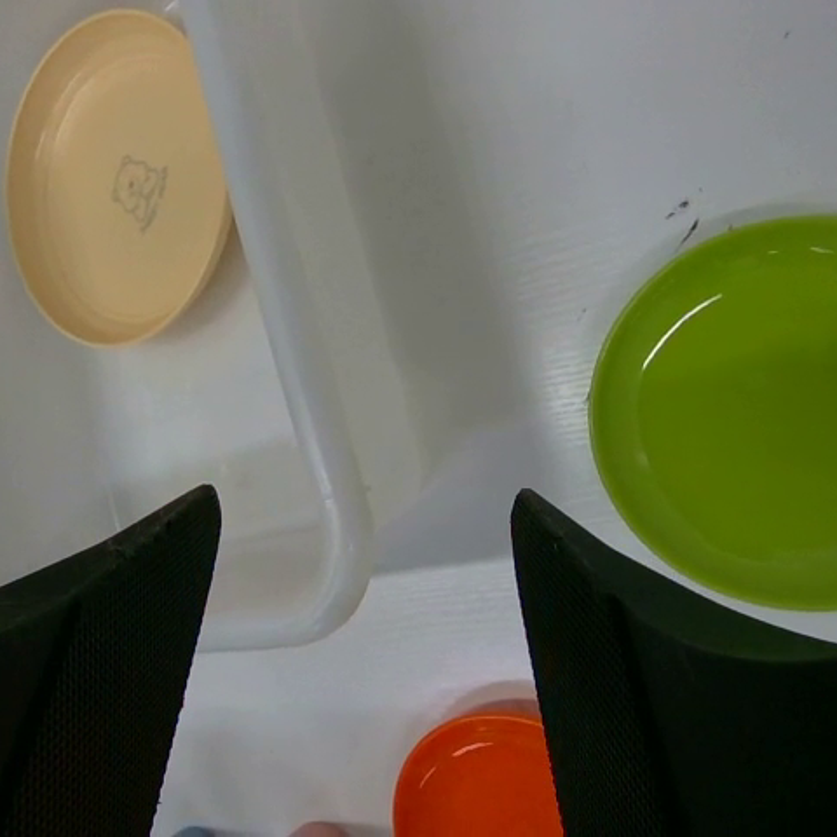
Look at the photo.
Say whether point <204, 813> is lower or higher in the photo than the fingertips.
lower

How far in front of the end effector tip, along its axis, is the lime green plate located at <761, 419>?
0.095 m

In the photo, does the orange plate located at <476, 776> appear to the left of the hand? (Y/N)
N

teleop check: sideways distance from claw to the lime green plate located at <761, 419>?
right by 0.155 m

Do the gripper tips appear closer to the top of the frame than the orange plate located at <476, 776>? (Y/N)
Y

